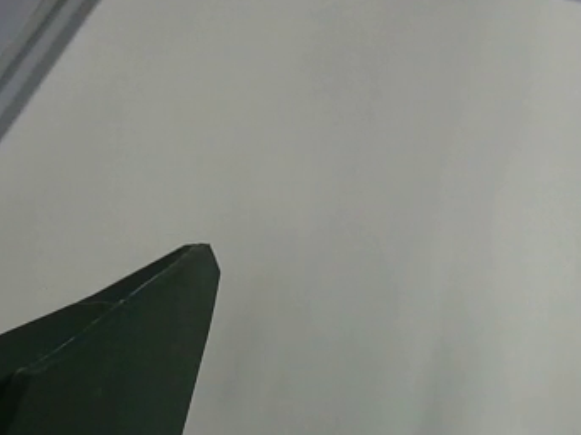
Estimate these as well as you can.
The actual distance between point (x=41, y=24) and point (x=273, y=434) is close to 0.342 metres.
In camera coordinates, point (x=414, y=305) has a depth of 0.366 metres.
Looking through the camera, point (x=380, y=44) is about 0.460 metres away.
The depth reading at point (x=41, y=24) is 0.501 metres.
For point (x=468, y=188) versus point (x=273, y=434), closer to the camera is point (x=273, y=434).
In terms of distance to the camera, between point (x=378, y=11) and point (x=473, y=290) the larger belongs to point (x=378, y=11).
